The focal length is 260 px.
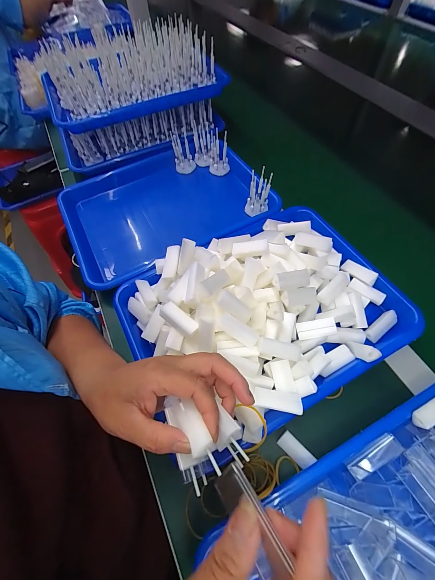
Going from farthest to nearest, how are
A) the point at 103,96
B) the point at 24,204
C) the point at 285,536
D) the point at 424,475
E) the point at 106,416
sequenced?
the point at 24,204 → the point at 103,96 → the point at 424,475 → the point at 106,416 → the point at 285,536

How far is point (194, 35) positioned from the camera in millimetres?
459

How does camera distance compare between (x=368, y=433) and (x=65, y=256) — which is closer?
(x=368, y=433)

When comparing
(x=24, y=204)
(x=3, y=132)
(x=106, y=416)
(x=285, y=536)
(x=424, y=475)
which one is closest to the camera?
(x=285, y=536)

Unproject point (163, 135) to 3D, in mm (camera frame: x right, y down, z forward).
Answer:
(-111, -319, 536)

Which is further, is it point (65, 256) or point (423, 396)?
point (65, 256)

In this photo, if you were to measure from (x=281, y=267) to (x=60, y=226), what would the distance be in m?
0.94

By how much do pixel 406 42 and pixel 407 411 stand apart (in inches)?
53.01

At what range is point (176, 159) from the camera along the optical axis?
1.635 feet

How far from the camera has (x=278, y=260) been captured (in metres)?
0.32

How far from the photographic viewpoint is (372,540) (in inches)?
8.76

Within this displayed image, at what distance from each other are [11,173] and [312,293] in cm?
113.2

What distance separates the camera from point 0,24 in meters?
0.76

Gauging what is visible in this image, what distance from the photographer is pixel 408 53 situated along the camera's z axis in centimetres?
99.4

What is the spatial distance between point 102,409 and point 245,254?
0.23 metres

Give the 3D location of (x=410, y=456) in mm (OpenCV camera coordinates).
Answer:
(186, 160, 250)

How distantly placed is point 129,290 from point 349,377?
29.2 cm

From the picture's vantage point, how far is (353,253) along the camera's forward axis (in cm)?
37.0

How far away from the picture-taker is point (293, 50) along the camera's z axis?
0.78 meters

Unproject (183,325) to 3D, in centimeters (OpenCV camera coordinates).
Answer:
(-3.7, 3.9, 28.0)

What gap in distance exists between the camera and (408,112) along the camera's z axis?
0.64 meters

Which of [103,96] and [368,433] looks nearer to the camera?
[368,433]

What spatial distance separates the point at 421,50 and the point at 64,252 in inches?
61.39
